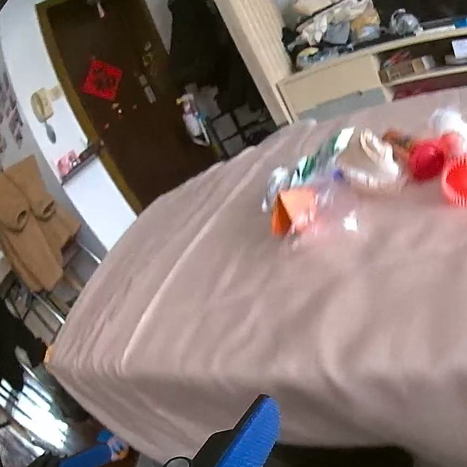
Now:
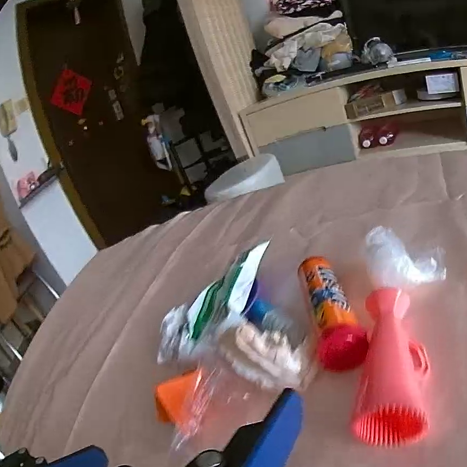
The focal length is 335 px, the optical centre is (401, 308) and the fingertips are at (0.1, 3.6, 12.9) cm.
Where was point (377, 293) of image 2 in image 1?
[446, 134]
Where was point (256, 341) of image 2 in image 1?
[373, 142]
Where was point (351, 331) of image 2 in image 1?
[433, 148]
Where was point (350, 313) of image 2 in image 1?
[429, 141]
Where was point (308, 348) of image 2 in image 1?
[402, 163]
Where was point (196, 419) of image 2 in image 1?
[312, 220]
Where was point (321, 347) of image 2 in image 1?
[412, 159]
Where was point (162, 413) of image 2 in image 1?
[283, 221]
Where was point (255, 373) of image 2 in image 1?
[364, 174]
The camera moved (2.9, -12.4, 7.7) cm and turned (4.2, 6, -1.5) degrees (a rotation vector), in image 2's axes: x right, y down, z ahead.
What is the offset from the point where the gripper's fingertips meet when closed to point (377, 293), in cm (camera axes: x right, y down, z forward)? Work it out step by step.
Match in image 1: (446, 134)
Lens distortion: too large to triangulate
Depth by eye ≈ 20.3 cm
Right of the camera = (x − centre x) × depth / focal length = (377 − 401) × 20.3 / 335 = -1.5 cm
Down from the camera = (y − centre y) × depth / focal length = (293 − 308) × 20.3 / 335 = -0.9 cm
Offset = (right, down, depth) − fingertips = (-1.5, -0.9, 20.3) − (0.1, 3.6, 12.9) = (-1.6, -4.5, 7.4) cm
Would closing now pinch that exact spot? no
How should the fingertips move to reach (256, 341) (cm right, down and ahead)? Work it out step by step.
Match in image 1: (373, 142)
Lens distortion: too large to triangulate
Depth by eye ≈ 15.4 cm
Right of the camera ≈ -7.1 cm
Down from the camera ≈ 1.7 cm
Offset = (right, down, depth) − fingertips = (-7.1, 1.7, 15.4) − (0.1, 3.6, 12.9) = (-7.2, -1.9, 2.5) cm
Would closing now pinch that exact spot? no
